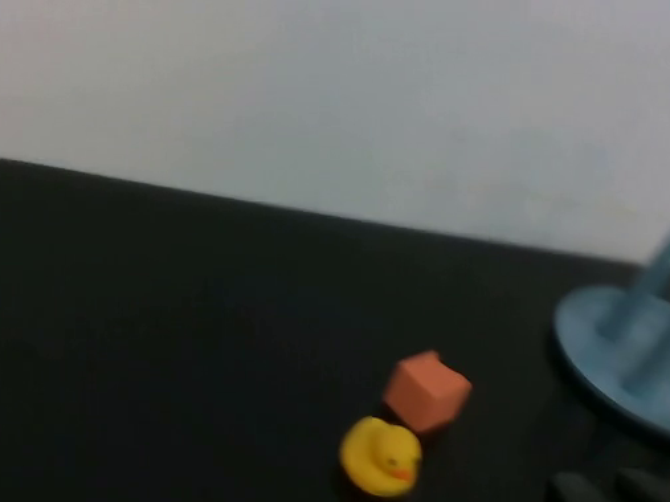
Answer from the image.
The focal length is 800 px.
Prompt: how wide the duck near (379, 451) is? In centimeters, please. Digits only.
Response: 5.4

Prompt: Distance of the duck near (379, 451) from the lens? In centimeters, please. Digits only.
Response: 51.4

